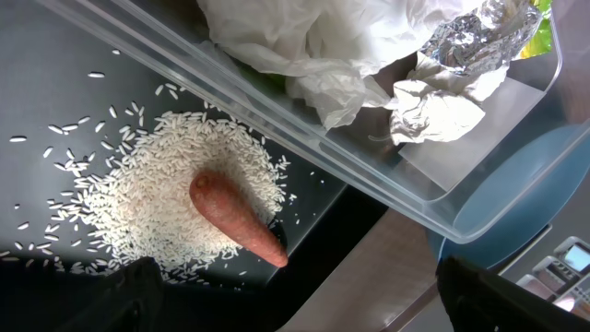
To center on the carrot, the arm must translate left.
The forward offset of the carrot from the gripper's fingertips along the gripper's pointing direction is 8.2 centimeters.
